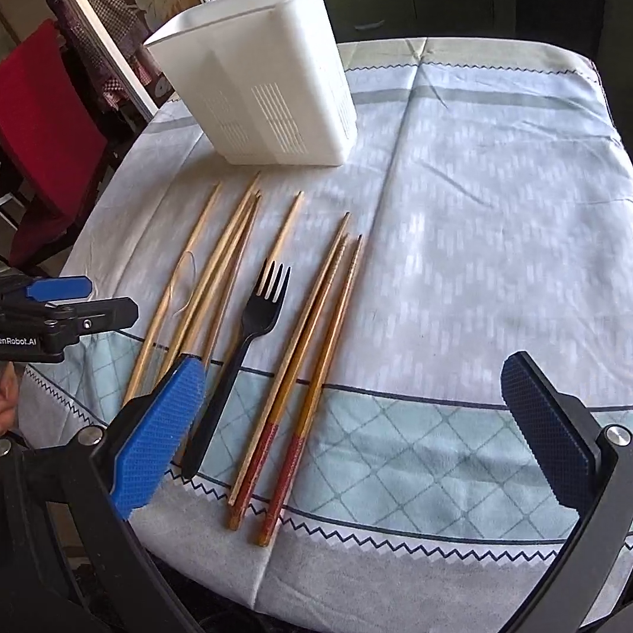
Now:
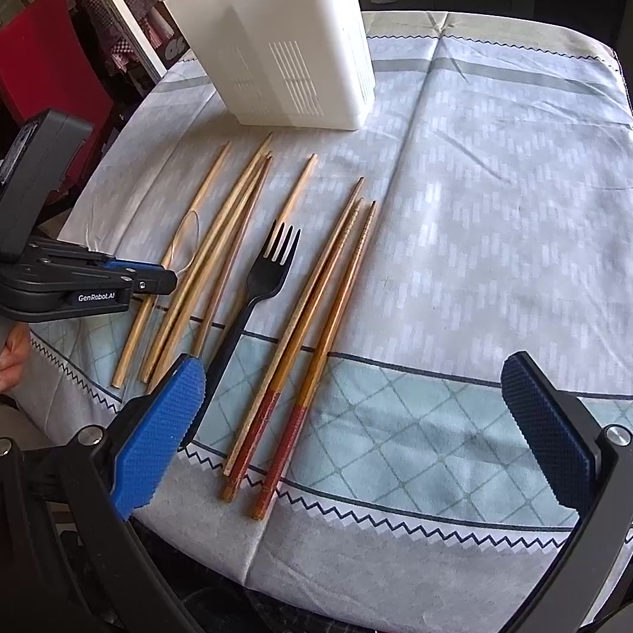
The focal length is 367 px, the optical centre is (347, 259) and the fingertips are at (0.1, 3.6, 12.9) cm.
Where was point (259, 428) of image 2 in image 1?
[261, 459]
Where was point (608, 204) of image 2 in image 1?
[592, 219]
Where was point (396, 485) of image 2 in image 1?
[394, 508]
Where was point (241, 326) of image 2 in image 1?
[239, 362]
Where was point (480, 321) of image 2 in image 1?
[469, 345]
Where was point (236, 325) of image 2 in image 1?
[234, 361]
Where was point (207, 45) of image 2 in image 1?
[191, 90]
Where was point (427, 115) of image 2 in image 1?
[409, 145]
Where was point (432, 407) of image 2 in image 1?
[426, 431]
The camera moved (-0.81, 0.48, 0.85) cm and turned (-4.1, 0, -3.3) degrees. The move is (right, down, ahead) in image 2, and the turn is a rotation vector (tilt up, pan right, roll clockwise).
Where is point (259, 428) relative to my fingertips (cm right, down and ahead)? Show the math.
In image 1: (261, 459)
Lens distortion: too large to triangulate
Estimated depth: about 20.0 cm
Right of the camera: about -5.3 cm
Down from the camera: about 10.3 cm
From the fingertips = (right, down, depth) - fingertips = (-5.3, 10.3, 20.0) - (0.1, 3.6, 12.9) = (-5.4, 6.7, 7.1) cm
Between the fingers? no
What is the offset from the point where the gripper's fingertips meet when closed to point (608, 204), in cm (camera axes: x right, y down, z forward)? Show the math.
In image 1: (592, 219)
Lens distortion: too large to triangulate
Estimated depth: about 21.7 cm
Right of the camera: about 19.2 cm
Down from the camera: about -4.0 cm
From the fingertips = (right, down, depth) - fingertips = (19.2, -4.0, 21.7) - (0.1, 3.6, 12.9) = (19.1, -7.6, 8.8) cm
Between the fingers? no
